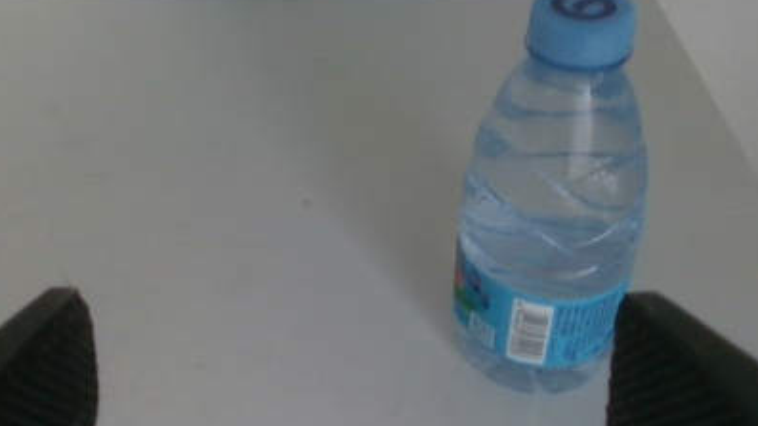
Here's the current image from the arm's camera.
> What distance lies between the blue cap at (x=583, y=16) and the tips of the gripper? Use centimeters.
16.3 cm
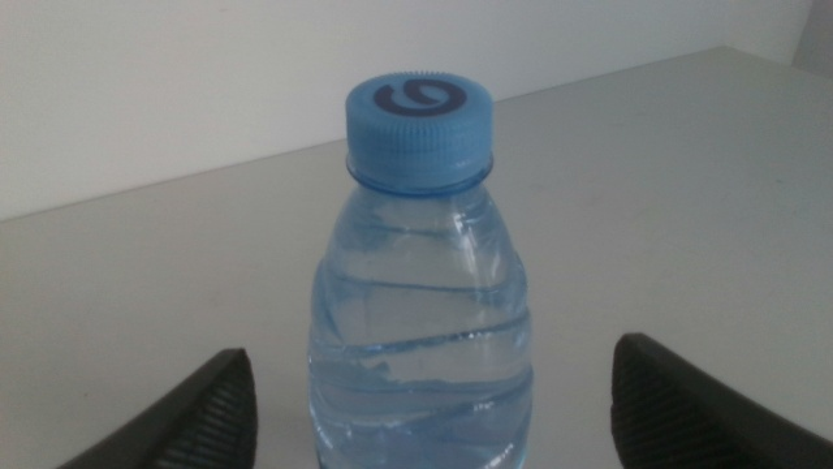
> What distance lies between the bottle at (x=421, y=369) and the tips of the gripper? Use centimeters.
17.2 cm
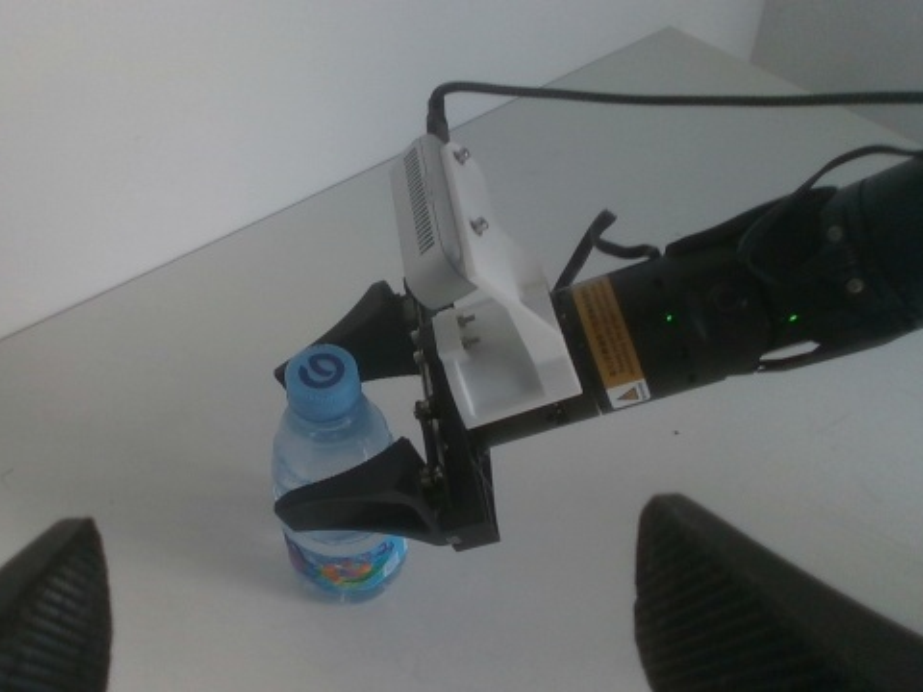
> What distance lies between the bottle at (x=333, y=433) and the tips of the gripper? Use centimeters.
25.8 cm
